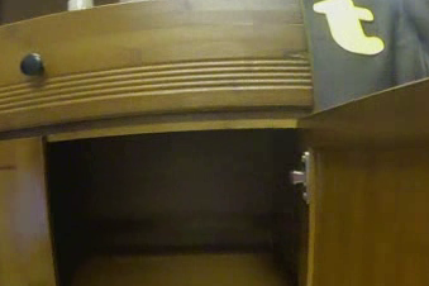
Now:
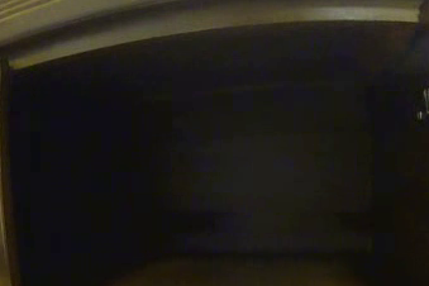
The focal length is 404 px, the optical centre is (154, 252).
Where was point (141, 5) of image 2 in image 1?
[139, 113]
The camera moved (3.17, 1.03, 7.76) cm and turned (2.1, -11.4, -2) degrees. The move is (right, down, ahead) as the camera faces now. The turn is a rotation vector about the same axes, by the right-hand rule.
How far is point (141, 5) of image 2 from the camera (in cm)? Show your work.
Same point in image 1: (139, 113)
Lens distortion: too large to triangulate
Estimated depth ≈ 8.5 cm
